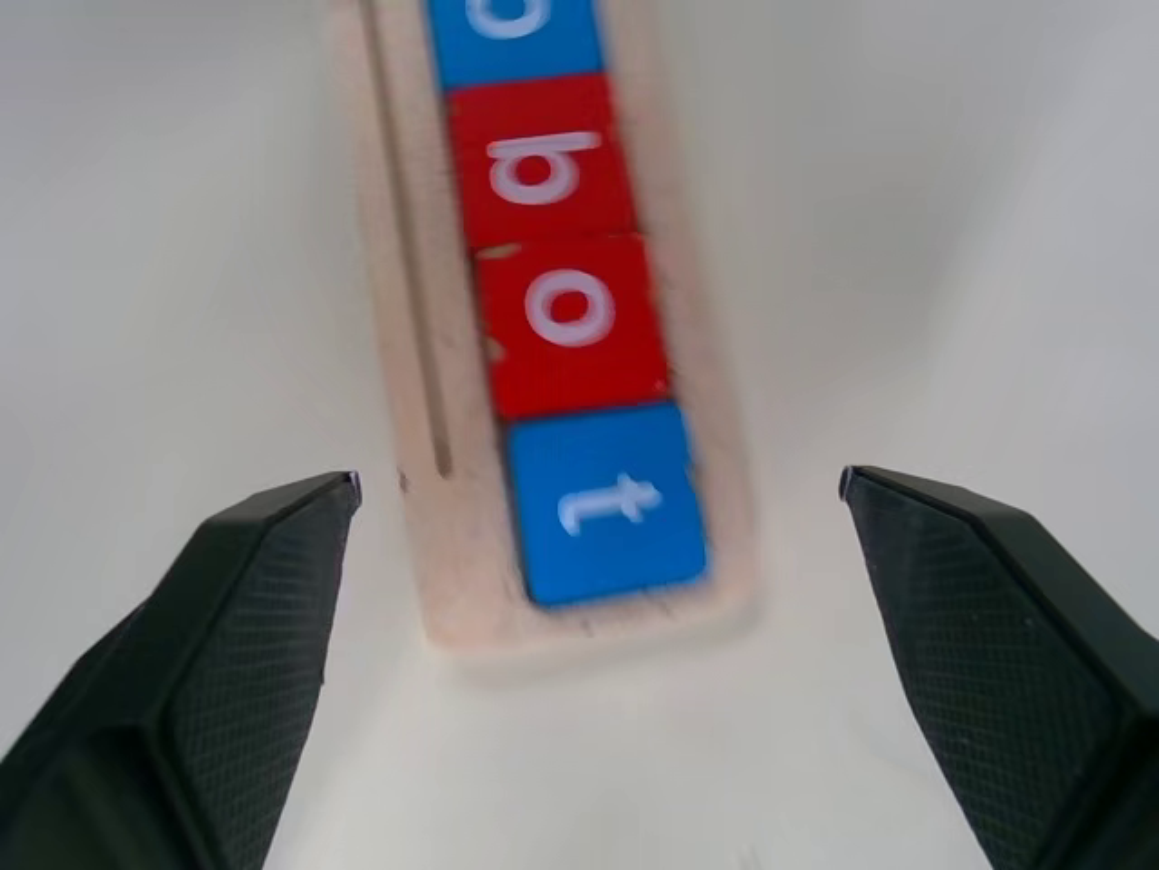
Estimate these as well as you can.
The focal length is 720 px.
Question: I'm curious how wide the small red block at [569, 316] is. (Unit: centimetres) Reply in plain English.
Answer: The breadth of the small red block at [569, 316] is about 3.0 cm.

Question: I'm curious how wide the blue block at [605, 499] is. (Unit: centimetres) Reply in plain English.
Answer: The breadth of the blue block at [605, 499] is about 3.1 cm.

